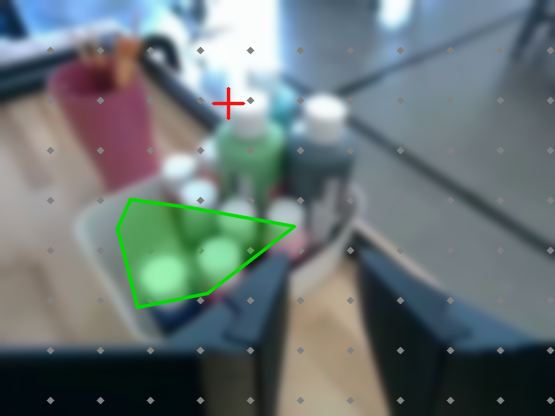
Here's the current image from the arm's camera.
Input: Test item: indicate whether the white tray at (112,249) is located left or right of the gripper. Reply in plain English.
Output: Should be left.
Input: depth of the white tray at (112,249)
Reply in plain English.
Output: 31.8 centimetres, roughly.
